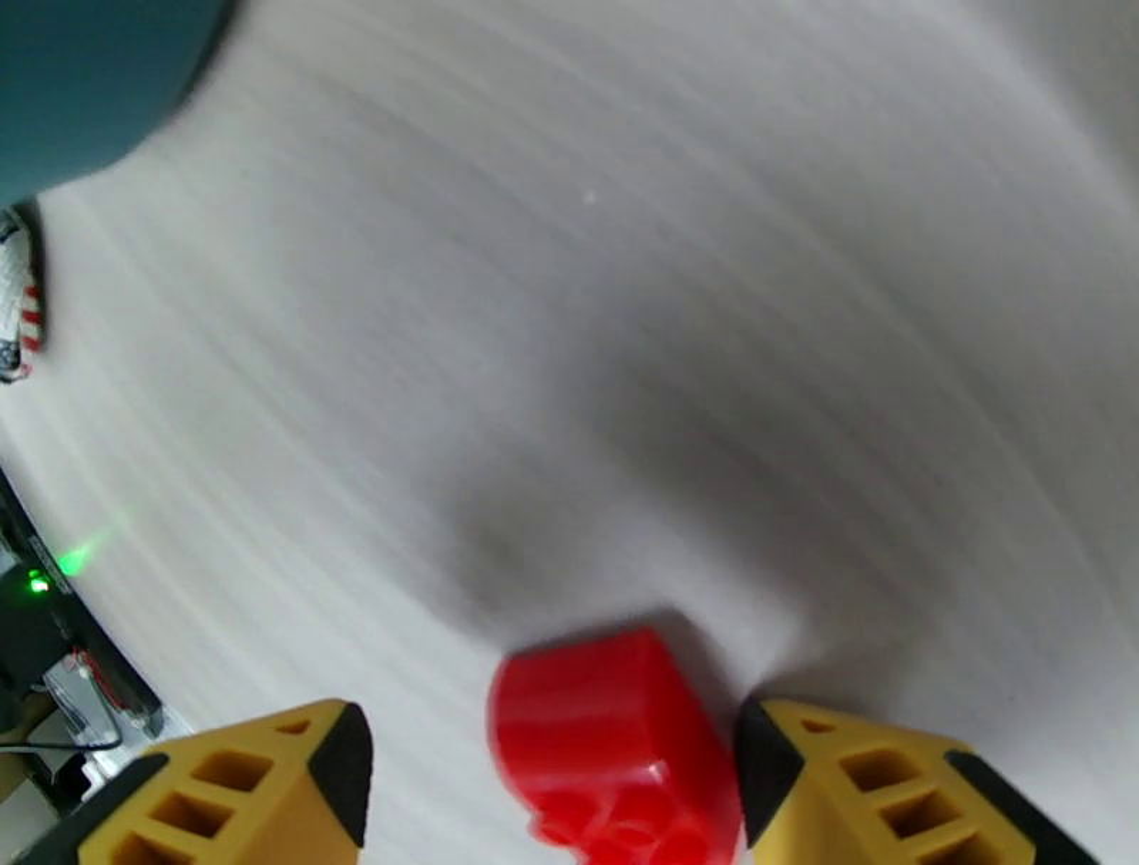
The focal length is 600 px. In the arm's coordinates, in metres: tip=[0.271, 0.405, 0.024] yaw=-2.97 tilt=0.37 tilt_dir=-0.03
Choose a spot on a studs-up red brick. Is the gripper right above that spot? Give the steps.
Studs-up red brick: at (607, 746)
Where the gripper would land: (577, 737)
Gap right in the image ≈ 0.007 m
Gap up in the image ≈ 0.010 m
Image right, in the arm's axes = (cos(yaw), sin(yaw)) = (cos(-2.97), sin(-2.97)) = (-0.985, -0.171)
Image up, in the arm's axes = (-sin(yaw), cos(yaw)) = (0.171, -0.985)
Move = gap right · image right + gap up · image up = 0.007 · (-0.985, -0.171) + 0.010 · (0.171, -0.985) = (-0.005, -0.011) m
New position = tip + move = (0.271, 0.405) + (-0.005, -0.011) = (0.266, 0.394) m
Distance to move = √((-0.005)² + (-0.011)²) = 0.012 m
Lined up (within 0.02 m)? 0.012 < 0.02, so yes
